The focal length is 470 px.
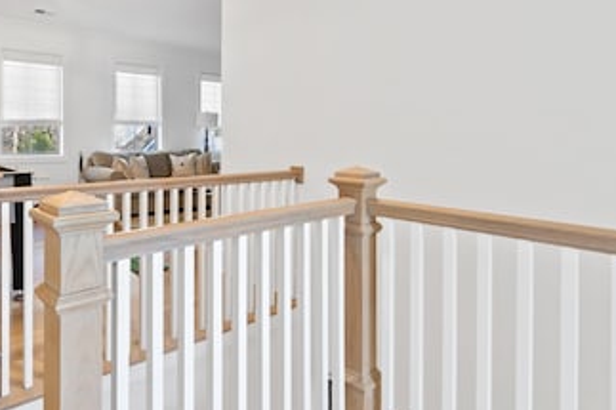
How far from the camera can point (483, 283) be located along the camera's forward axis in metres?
1.61

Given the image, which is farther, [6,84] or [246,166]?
[6,84]

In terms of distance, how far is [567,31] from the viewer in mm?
2244

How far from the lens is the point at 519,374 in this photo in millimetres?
1604

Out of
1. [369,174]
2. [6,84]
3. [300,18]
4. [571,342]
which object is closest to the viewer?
[571,342]

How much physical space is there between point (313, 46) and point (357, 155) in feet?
2.51

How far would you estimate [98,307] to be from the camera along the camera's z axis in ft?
3.34

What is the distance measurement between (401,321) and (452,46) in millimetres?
1496

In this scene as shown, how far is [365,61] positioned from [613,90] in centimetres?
113

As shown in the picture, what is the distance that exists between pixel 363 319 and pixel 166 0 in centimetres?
410

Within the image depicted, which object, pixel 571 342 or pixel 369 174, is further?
pixel 369 174

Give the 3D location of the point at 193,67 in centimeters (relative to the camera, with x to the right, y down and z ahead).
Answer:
(-187, -224, 727)

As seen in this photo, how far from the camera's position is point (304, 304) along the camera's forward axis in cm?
164

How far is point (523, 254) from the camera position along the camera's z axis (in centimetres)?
152

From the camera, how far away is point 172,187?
2.46 metres

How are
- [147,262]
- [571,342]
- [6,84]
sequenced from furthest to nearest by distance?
[6,84]
[571,342]
[147,262]

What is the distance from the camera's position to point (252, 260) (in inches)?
125

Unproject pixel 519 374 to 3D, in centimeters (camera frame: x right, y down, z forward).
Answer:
(54, 45, 160)

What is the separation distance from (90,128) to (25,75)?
1129 mm

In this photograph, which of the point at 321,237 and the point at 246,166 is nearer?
the point at 321,237

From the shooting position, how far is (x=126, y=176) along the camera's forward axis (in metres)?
5.34

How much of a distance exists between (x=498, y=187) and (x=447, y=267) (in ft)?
3.31

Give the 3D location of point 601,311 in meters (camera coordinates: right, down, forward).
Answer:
(1.11, 0.39, 2.37)
